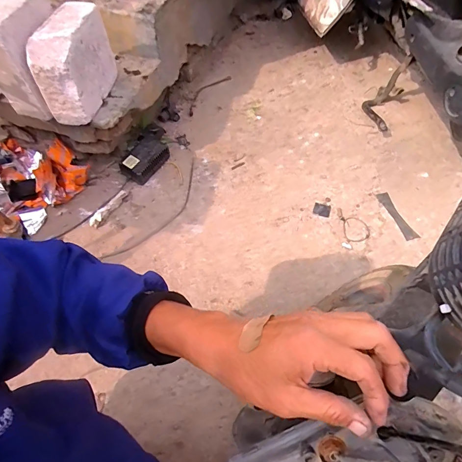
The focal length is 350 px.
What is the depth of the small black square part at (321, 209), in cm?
104.8
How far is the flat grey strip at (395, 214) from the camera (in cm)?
102.4
